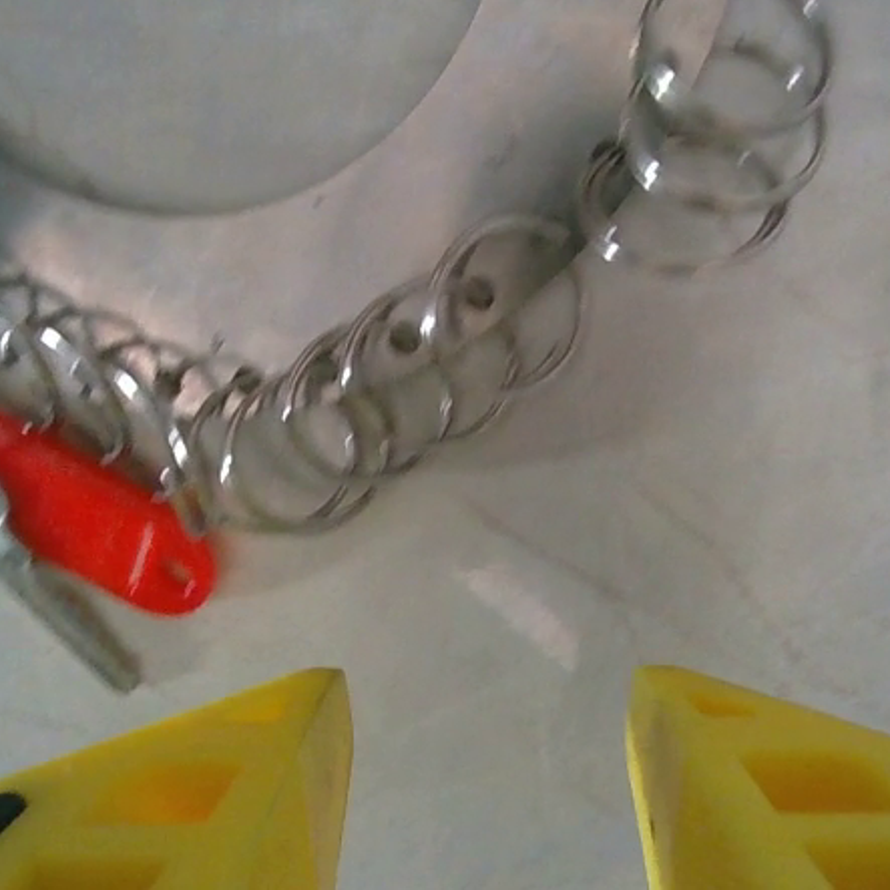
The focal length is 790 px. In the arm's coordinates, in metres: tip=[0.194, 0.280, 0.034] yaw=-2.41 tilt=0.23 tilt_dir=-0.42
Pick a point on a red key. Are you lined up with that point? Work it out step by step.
Red key: pixel (71, 509)
Where the gripper would land: (500, 604)
Gap right in the picture ~ -0.064 m
Gap up in the picture ~ 0.014 m
Picture right, in the arm's axes = (cos(yaw), sin(yaw)) = (cos(-2.41), sin(-2.41)) = (-0.744, -0.668)
Picture up, in the arm's axes = (-sin(yaw), cos(yaw)) = (0.668, -0.744)
Move = gap right * picture right + gap up * picture up = -0.064 * (-0.744, -0.668) + 0.014 * (0.668, -0.744) = (0.057, 0.032) m
Target = tip + move = (0.194, 0.280) + (0.057, 0.032) = (0.251, 0.312) m
Distance to move = sqrt(0.057**2 + 0.032**2) = 0.065 m
Lined up (within 0.02 m)? 0.065 >= 0.02, so no
